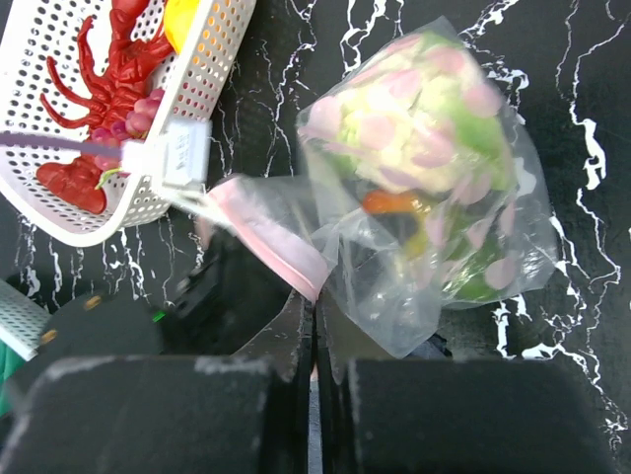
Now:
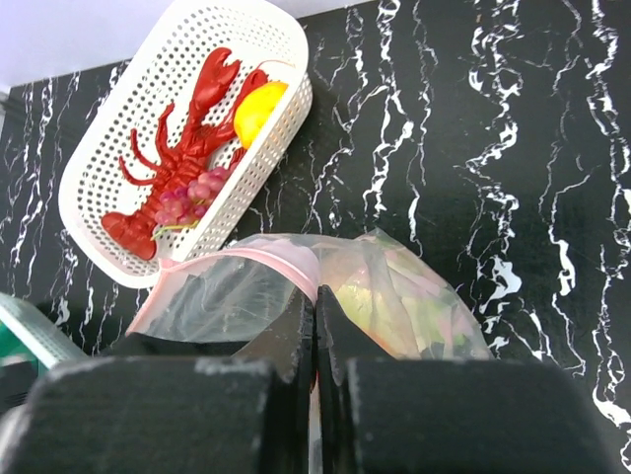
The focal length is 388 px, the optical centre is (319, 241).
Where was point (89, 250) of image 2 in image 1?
[28, 211]
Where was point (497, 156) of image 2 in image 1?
[497, 20]
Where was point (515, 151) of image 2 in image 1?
[520, 9]
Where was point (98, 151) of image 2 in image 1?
[17, 92]
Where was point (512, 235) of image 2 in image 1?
[522, 122]
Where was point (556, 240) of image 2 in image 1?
[580, 120]
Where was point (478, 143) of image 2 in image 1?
[472, 7]
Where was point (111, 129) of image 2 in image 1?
[25, 62]
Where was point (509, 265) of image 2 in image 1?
[519, 160]
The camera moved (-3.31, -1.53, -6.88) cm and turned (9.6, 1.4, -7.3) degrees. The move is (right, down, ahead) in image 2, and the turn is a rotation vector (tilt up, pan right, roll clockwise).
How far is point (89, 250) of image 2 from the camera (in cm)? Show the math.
Match in image 1: (28, 211)
Lens distortion: small
Without the rotation = (28, 211) rotated by (-9.6, -1.4, 7.3) degrees = (17, 238)
Disparity in x = 17 - 89 = -72 px
Pixels from centre = 17 - 319 = -302 px
Depth = (focal length * move right - pixels from centre * move ahead) / disparity = (388 * (-3.31) - (-302) * (-6.88)) / (-72) = (-1284.28 - 2077.76) / (-72) = -3362.04 / (-72) = 46.7 cm
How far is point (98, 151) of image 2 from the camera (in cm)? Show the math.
Match in image 1: (17, 92)
Lens distortion: small
Without the rotation = (17, 92) rotated by (-9.6, -1.4, 7.3) degrees = (36, 125)
Disparity in x = 36 - 98 = -62 px
Pixels from centre = 36 - 319 = -283 px
Depth = (focal length * move right - pixels from centre * move ahead) / disparity = (388 * (-3.31) - (-283) * (-6.88)) / (-62) = (-1284.28 - 1947.04) / (-62) = -3231.32 / (-62) = 52.1 cm
